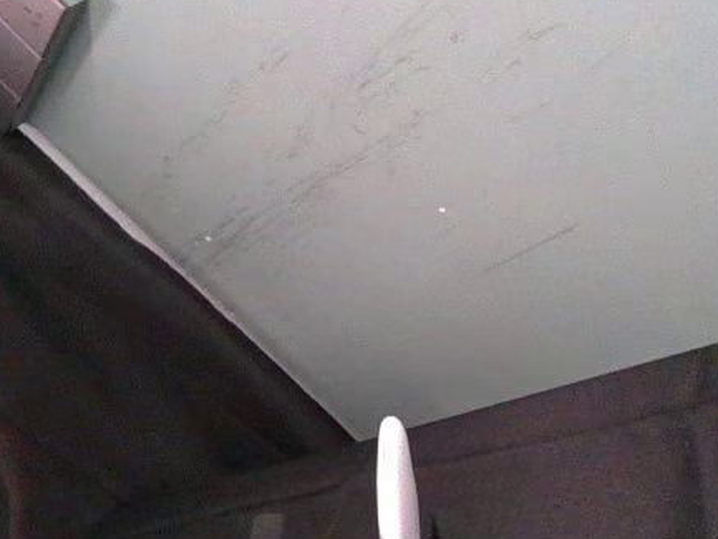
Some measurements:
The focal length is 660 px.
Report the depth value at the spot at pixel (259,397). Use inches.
About 38.8 in.

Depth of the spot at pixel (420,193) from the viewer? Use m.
About 0.735 m.

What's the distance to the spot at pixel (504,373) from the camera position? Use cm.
About 85.9 cm.

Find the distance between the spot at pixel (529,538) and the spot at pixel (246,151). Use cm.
About 57.2 cm.

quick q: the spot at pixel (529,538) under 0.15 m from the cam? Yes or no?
No.

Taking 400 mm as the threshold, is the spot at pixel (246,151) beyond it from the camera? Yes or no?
Yes.

